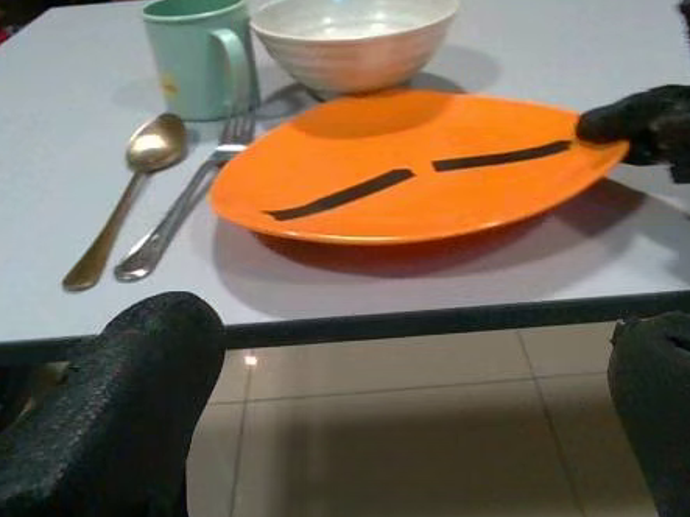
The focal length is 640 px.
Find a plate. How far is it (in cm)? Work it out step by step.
Position in the image: (397, 167)
Edges: (214, 185), (625, 144)
Span in the image = √((625 - 214)² + (185 - 144)²) = 413 px
Actual span ≈ 22.4 cm
Depth = focal length · actual span / span in the image = 640 · 22.4 / 413 = 34.7 cm
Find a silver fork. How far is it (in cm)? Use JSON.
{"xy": [142, 257], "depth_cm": 33.5}
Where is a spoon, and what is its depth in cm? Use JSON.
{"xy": [159, 144], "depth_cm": 41.6}
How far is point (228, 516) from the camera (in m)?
0.954
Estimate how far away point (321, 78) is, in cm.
43.8
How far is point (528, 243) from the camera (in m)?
0.322
